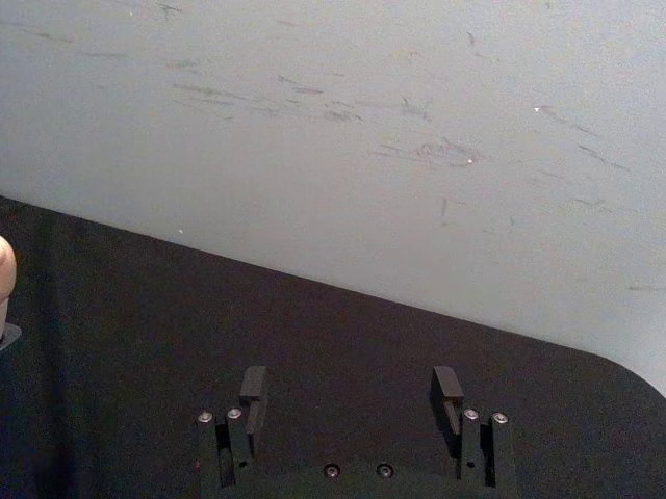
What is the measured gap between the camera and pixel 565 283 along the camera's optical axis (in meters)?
0.38

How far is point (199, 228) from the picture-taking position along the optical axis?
423mm

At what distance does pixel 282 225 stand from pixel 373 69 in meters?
0.17

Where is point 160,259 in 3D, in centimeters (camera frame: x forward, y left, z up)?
(39.4, 16.4, -0.9)

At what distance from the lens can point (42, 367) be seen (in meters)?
0.26

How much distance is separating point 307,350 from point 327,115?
19.8cm

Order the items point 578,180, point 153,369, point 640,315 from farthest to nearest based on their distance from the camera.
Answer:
point 640,315, point 578,180, point 153,369

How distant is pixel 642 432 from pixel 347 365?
0.775 ft

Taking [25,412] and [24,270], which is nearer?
[25,412]

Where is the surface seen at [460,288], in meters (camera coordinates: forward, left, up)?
(0.402, -0.127, -0.038)

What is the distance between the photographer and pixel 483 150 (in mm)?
342

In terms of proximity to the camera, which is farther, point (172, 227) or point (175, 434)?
point (172, 227)

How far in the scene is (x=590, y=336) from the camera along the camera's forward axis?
0.40 m

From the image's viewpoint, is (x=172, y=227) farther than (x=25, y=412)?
Yes

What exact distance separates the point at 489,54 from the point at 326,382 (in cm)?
27.7

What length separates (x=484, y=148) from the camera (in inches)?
13.43

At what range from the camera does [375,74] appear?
1.087 ft

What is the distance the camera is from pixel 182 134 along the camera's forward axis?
0.38 m

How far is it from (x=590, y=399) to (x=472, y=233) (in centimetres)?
16.8

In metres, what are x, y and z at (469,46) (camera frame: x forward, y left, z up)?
(0.311, -0.106, 0.156)

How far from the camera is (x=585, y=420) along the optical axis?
1.036ft

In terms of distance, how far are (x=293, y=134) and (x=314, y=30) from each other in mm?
85

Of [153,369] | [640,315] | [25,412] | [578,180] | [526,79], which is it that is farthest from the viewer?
[640,315]
